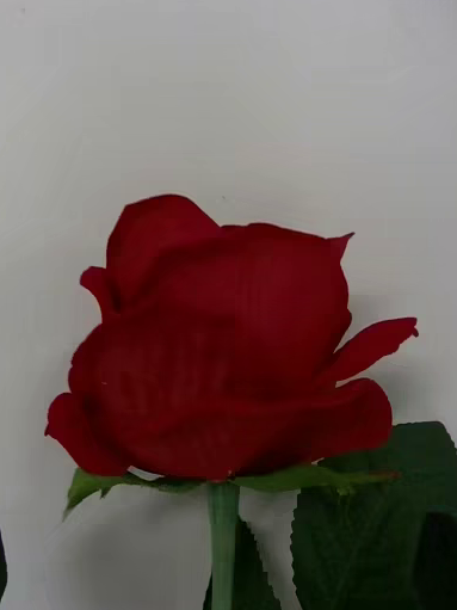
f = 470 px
Q: Which one is closer up, the spot at (x=455, y=158) or the spot at (x=203, y=599)?
A: The spot at (x=203, y=599)
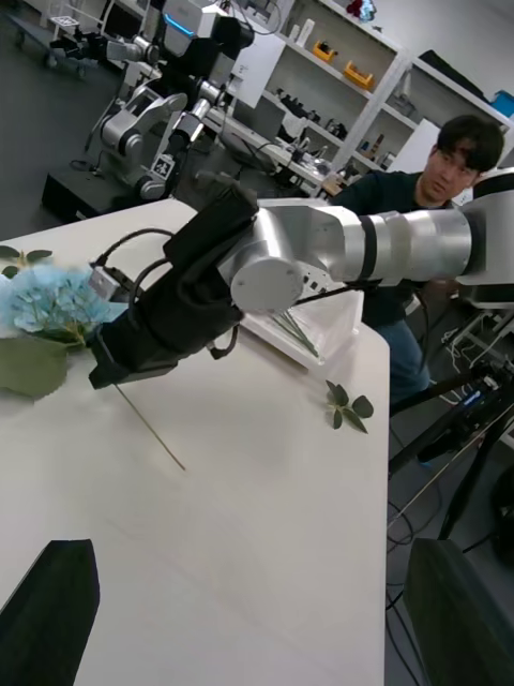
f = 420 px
Q: Which one is closer up, the spot at (x=94, y=451) or the spot at (x=200, y=114)?
A: The spot at (x=94, y=451)
